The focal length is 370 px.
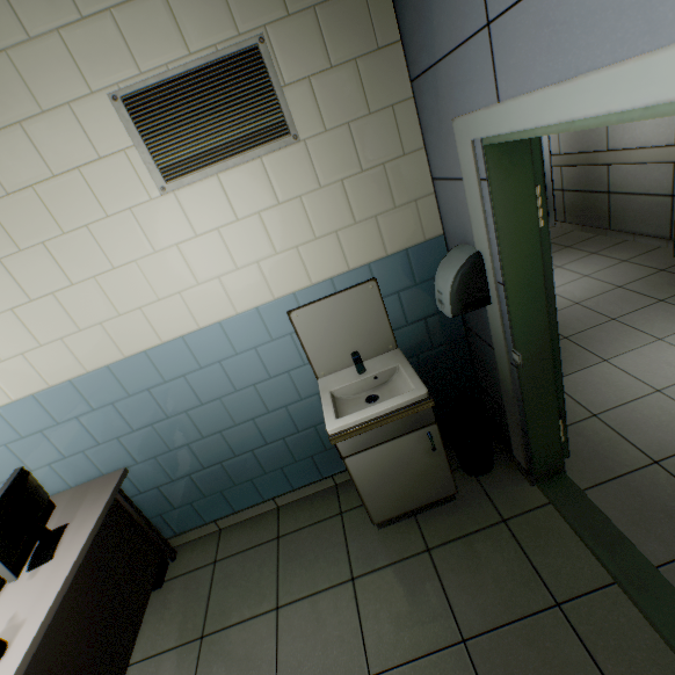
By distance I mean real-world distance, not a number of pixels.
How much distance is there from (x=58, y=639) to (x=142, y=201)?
2260 mm

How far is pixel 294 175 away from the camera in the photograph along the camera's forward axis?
2072 millimetres

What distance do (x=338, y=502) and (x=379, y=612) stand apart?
85 cm

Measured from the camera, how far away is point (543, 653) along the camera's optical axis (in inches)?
64.7

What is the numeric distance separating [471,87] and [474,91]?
3 centimetres

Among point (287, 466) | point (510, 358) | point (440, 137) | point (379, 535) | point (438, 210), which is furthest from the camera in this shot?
point (287, 466)

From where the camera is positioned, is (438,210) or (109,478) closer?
(438,210)

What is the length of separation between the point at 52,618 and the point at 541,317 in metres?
2.89

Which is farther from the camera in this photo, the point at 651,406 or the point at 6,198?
the point at 651,406

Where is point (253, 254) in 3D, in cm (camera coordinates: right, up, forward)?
(-49, 48, 221)

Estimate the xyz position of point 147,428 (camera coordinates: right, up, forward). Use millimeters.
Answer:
(-1294, -626, 2563)

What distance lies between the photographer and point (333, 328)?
8.00 feet

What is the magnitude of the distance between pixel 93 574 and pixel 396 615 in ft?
5.77

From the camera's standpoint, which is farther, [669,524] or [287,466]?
[287,466]

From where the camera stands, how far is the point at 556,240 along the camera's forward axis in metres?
5.71

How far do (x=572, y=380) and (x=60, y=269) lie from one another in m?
3.69

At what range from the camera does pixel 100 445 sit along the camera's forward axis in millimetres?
2567

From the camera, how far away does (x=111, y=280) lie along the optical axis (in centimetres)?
216

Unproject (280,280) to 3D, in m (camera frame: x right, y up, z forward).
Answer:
(-0.35, 0.35, 2.29)

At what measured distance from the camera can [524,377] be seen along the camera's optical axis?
2005mm

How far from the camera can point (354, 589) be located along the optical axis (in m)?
2.20

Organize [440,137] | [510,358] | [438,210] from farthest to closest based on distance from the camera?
[438,210] > [510,358] > [440,137]

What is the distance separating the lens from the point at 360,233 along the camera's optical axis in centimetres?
224
